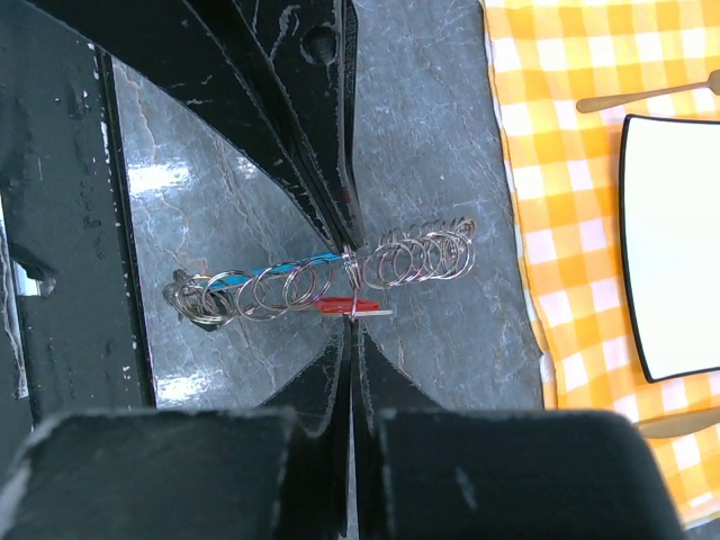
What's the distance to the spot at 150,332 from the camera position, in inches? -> The depth is 10.8 inches.
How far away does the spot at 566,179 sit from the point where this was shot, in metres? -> 0.351 metres or so.
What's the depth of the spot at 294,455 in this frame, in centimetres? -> 3.7 centimetres or so.
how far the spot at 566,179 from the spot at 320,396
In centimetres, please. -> It comes to 33.3 centimetres.
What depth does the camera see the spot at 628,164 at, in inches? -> Close to 13.7 inches.
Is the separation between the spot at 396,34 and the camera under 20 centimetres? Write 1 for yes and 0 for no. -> 0
